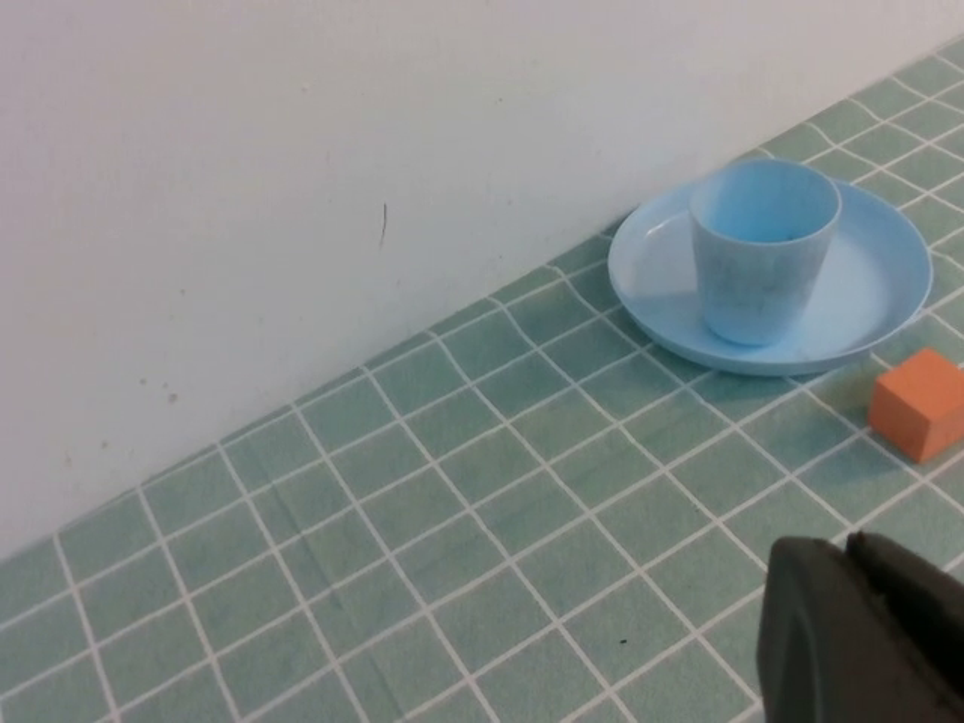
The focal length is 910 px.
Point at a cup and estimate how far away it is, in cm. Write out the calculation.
Location: (764, 214)
Endpoints: (718, 333), (783, 161)
Apparent span = √((783 − 718)² + (333 − 161)²) = 184 px
True span ≈ 10.5 cm
Distance from the camera = focal length × true span / apparent span = 910 × 10.5 / 184 = 51.9 cm
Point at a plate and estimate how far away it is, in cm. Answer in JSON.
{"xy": [871, 286], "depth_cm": 57.3}
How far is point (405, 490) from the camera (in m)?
0.517
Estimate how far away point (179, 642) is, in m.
0.464
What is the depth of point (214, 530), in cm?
51.2
